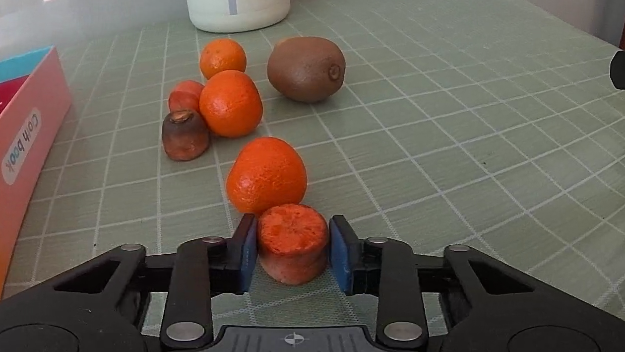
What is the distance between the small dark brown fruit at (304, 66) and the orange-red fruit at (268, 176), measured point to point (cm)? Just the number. 10.7
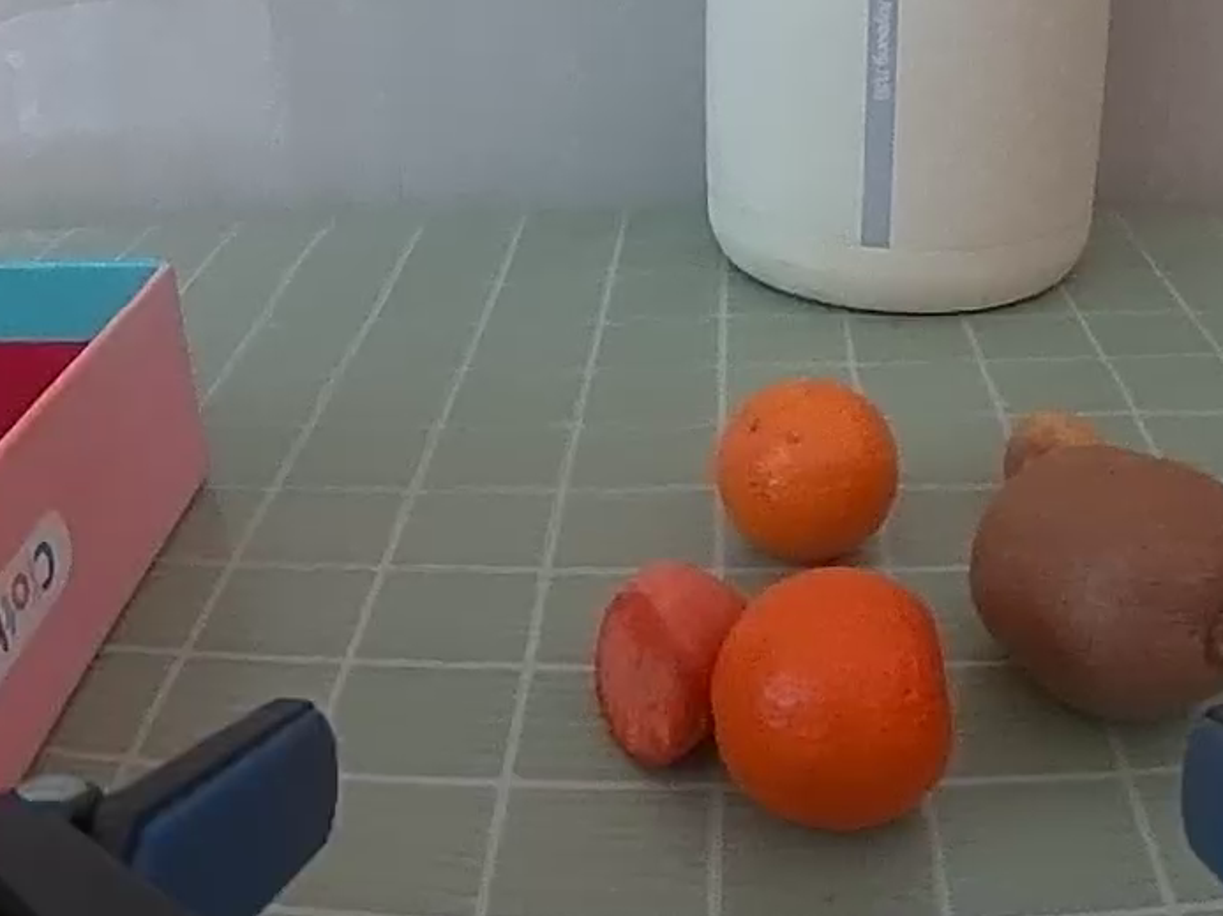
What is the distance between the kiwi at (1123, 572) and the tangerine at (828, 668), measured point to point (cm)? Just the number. 5.5
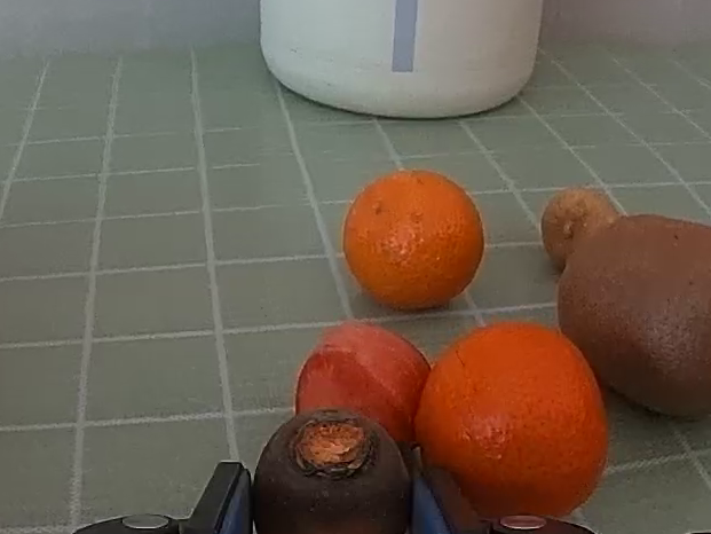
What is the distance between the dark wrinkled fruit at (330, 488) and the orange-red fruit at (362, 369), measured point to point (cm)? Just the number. 4.3
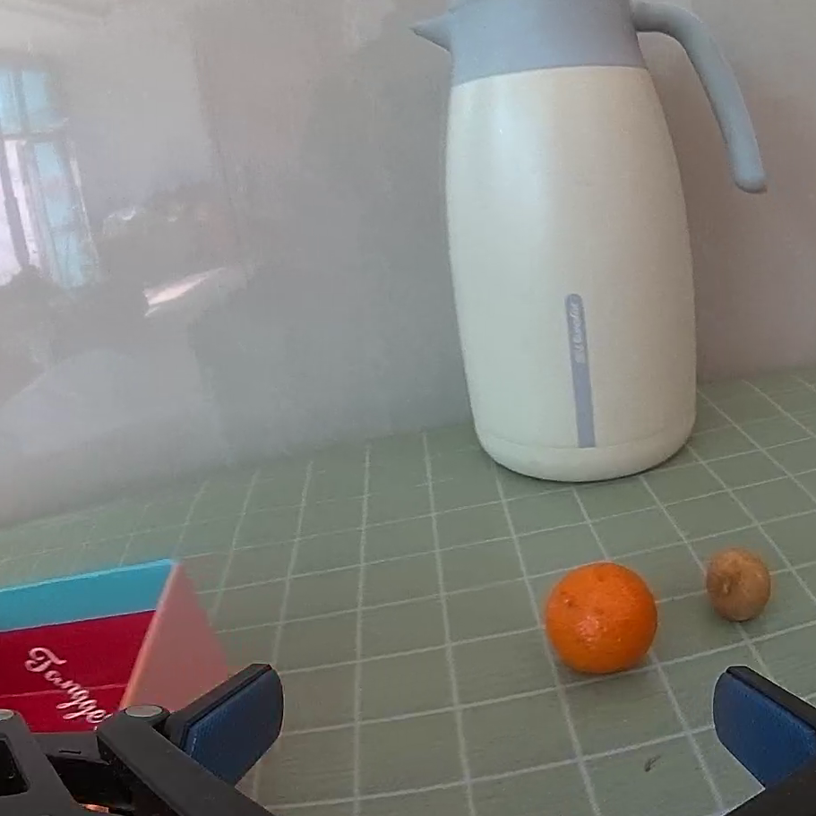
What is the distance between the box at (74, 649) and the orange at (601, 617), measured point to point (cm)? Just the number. 21.3
